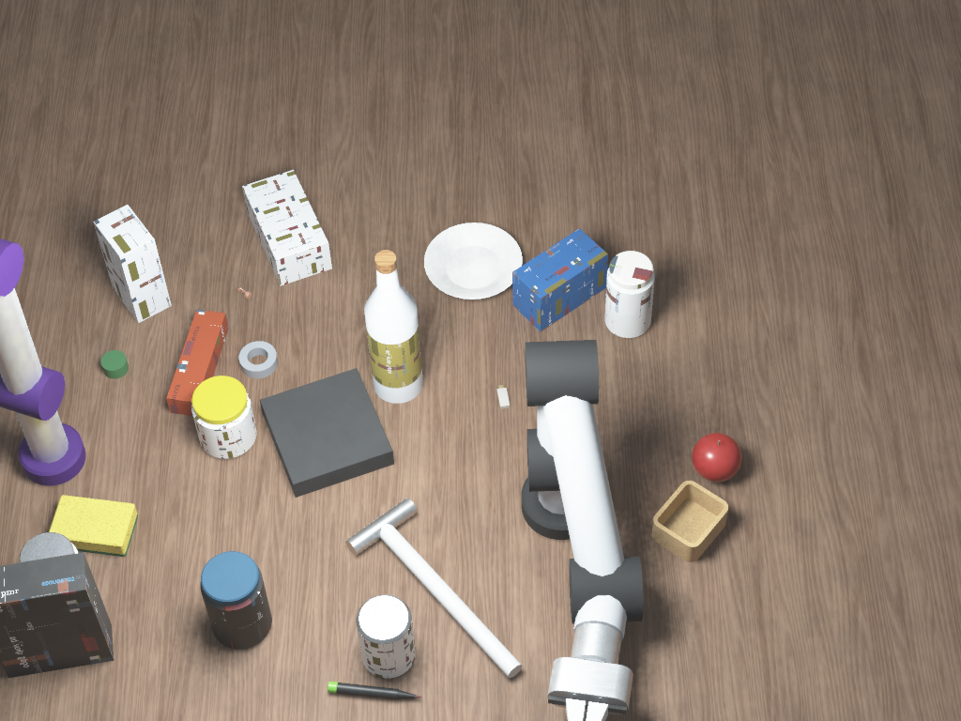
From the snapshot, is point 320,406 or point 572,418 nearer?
point 572,418

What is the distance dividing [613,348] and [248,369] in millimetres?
559

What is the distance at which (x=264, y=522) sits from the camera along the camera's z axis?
274.0 centimetres

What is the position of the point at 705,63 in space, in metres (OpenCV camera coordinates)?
(0.387, -0.511, 3.259)

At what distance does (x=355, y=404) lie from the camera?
2.813m

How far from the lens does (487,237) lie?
3.028 metres

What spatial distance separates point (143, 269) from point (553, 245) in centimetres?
62.8

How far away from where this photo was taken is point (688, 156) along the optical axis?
313.5 centimetres

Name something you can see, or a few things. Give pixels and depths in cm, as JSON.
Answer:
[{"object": "cylinder", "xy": [114, 364], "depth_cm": 288.6}, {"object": "box", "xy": [132, 263], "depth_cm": 285.2}]

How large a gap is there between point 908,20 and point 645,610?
1.267 metres

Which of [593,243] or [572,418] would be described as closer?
[572,418]

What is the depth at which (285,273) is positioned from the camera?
2976 millimetres

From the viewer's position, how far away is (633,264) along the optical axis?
9.287ft

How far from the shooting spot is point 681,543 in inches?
104.62

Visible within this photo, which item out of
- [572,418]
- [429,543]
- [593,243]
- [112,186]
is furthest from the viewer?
[112,186]

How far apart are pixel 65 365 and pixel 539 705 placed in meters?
0.923

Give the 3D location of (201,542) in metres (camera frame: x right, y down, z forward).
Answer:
(-0.402, 0.261, 2.724)

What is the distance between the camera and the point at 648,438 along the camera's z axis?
2.809 metres
